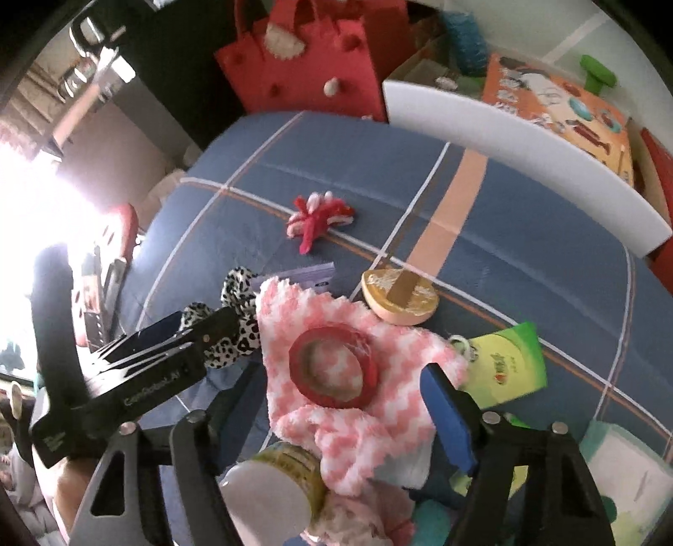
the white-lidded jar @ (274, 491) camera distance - 10.1 centimetres
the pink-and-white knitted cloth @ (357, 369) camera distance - 15.6 centimetres
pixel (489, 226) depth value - 18.7 centimetres
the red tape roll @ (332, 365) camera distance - 16.0 centimetres
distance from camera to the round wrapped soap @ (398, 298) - 15.7 centimetres
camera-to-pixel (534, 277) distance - 16.6 centimetres
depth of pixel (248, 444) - 18.4 centimetres
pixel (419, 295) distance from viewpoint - 16.2 centimetres
